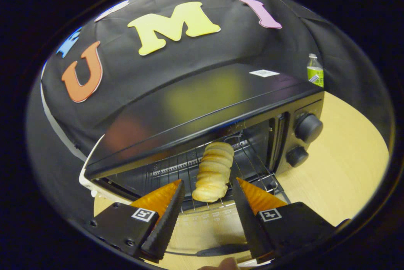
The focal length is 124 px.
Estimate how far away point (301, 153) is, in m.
0.129
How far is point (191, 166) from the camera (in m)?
0.233
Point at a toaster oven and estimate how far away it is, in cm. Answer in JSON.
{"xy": [207, 119], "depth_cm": 9.0}
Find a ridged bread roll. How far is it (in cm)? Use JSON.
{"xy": [212, 175], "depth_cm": 14.3}
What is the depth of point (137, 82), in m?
0.371
